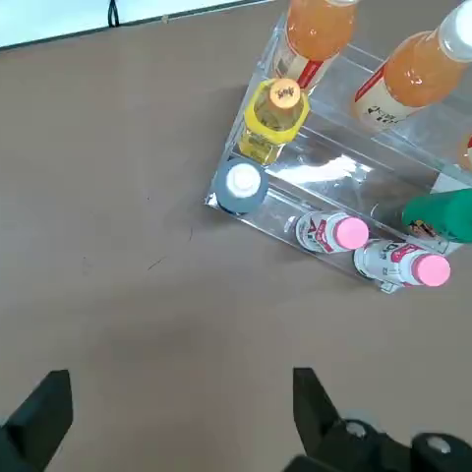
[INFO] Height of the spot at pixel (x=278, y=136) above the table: 10 inches
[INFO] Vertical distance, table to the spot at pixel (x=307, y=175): 2 inches
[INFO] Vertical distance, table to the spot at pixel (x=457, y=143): 8 inches
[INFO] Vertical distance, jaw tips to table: 20 inches
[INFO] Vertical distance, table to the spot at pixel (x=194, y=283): 0 inches
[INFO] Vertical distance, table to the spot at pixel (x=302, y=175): 2 inches
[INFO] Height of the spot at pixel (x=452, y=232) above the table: 8 inches
